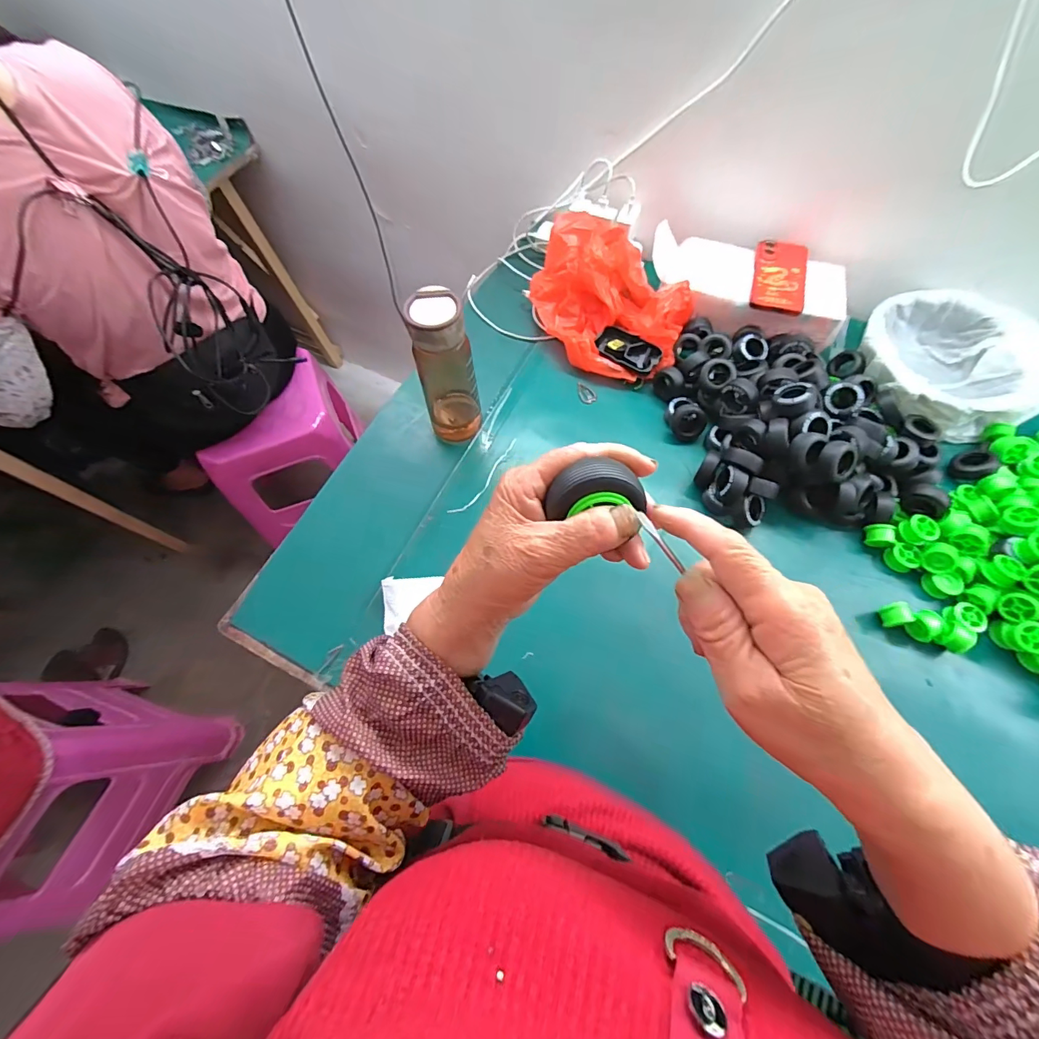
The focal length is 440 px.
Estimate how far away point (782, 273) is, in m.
0.690
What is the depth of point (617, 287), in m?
0.667
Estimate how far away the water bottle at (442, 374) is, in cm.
59.2
